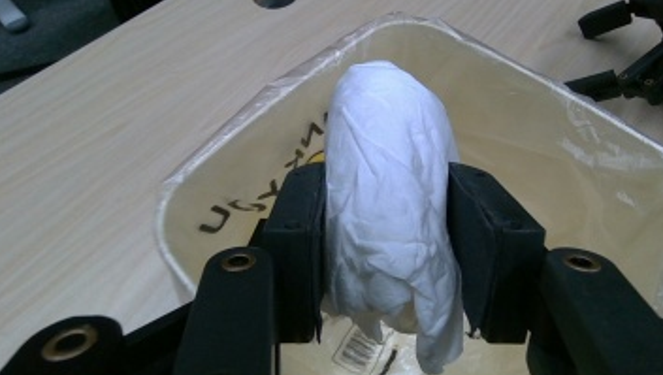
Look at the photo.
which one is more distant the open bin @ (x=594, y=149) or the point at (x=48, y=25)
point at (x=48, y=25)
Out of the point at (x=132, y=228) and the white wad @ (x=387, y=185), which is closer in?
white wad @ (x=387, y=185)
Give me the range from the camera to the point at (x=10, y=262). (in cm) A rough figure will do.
29
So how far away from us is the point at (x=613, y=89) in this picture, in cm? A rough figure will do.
31
